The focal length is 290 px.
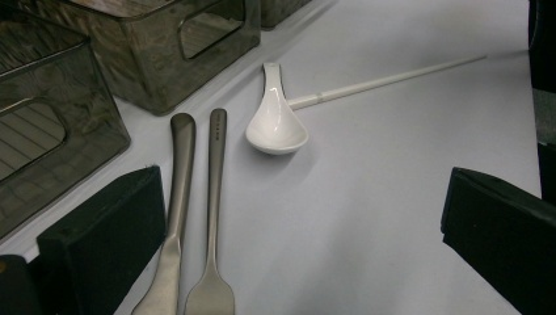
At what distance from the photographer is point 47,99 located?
0.473ft

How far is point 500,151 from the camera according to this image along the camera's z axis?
0.21 metres

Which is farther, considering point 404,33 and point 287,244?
point 404,33

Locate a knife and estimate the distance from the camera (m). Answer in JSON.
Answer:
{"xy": [175, 197], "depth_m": 0.173}

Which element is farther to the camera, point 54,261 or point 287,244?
point 287,244

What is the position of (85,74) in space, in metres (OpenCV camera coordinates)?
(-0.106, -0.046, 0.156)

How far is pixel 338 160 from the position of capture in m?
0.20

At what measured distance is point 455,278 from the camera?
0.15 metres

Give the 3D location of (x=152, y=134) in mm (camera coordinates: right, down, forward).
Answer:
(-94, -17, 213)

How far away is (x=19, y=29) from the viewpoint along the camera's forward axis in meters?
0.19

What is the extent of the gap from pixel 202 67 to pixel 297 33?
0.14 metres

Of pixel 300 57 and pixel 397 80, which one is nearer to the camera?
pixel 397 80

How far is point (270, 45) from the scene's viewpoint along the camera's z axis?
308 millimetres

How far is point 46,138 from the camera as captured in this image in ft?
0.66

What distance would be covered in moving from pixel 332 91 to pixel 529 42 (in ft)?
0.89

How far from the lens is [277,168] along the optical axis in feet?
0.64

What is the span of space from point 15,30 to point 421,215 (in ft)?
0.99

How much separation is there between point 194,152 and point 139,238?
0.447 feet

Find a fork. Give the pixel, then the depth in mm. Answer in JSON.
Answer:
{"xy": [213, 217], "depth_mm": 168}
